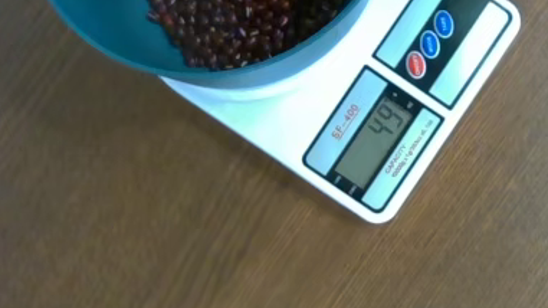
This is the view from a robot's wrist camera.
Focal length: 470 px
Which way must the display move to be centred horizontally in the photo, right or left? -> left
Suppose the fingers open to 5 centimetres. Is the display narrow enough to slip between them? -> yes
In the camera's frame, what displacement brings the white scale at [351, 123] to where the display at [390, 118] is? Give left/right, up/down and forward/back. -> 2.2 centimetres to the right; 0.3 centimetres up; 0.0 centimetres forward
